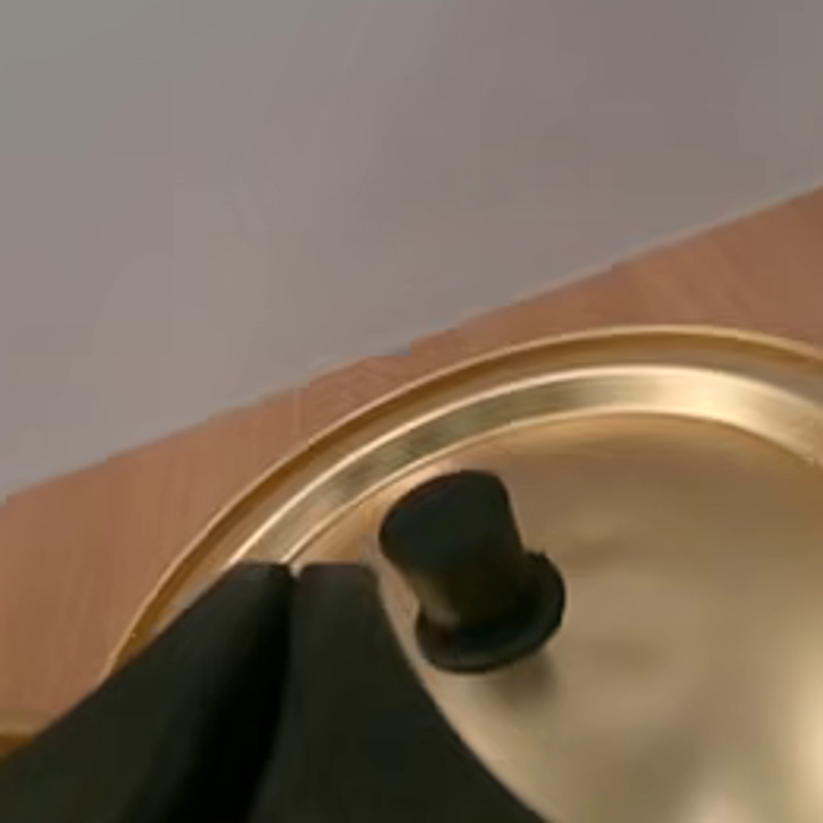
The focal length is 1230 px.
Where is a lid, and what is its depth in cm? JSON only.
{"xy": [758, 692], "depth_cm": 18.9}
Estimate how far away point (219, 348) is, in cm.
44.4
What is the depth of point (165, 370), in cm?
44.6
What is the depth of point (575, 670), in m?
0.202
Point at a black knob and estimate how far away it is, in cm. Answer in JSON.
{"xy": [490, 597], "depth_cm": 20.3}
